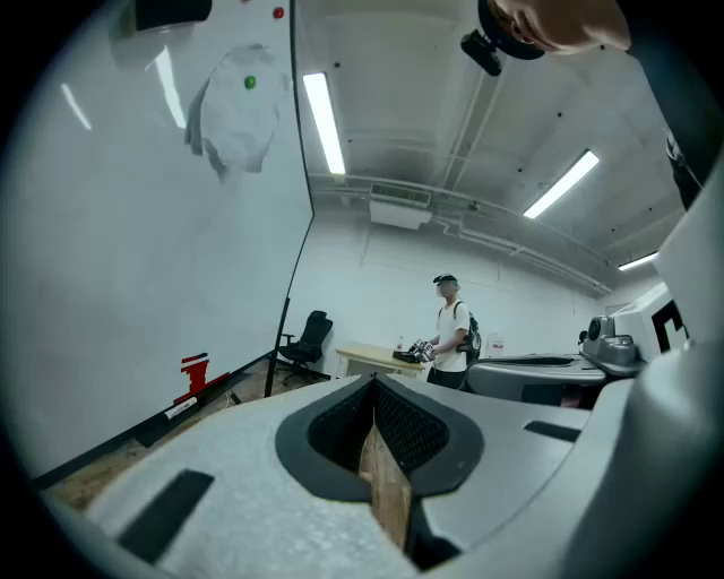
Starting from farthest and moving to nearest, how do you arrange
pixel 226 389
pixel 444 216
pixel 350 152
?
pixel 444 216
pixel 350 152
pixel 226 389

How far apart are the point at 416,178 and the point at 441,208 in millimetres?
639

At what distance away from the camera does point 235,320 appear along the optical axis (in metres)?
0.471

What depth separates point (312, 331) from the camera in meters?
2.551

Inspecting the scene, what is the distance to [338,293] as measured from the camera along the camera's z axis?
280.7 centimetres

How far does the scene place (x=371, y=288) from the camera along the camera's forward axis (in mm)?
2814

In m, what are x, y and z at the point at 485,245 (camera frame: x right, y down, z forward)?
(2.337, -0.856, 2.939)

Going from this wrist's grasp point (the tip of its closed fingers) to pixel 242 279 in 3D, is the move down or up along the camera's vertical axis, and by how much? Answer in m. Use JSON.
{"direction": "up", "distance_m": 0.083}

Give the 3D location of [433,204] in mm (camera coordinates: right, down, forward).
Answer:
(1086, -1397, 2534)

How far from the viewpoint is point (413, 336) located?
2.659 metres

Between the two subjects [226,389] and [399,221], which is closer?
[226,389]

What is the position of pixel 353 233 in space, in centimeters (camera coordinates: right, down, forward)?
(-25.3, -101.4, 301.5)

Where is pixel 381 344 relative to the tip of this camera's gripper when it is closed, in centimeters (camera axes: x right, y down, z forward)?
(22.0, 82.8, 253.4)

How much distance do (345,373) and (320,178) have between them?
324.2cm

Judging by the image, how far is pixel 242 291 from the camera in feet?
1.585

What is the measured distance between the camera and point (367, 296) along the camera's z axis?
109.83 inches

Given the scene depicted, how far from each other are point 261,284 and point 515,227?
3.913 metres

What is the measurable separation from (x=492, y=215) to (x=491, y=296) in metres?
1.471

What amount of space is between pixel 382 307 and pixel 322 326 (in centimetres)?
100.1

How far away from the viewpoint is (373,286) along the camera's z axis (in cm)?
282.1

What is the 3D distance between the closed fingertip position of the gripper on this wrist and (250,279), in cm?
58.5

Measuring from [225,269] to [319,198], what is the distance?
10.697 ft

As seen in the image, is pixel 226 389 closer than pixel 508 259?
Yes

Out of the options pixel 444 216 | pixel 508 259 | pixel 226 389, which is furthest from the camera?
pixel 508 259

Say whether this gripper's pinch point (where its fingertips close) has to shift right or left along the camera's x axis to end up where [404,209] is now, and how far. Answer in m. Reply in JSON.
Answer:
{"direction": "right", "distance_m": 0.553}

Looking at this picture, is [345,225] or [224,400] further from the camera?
[345,225]

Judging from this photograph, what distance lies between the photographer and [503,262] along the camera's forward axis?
9.478 feet
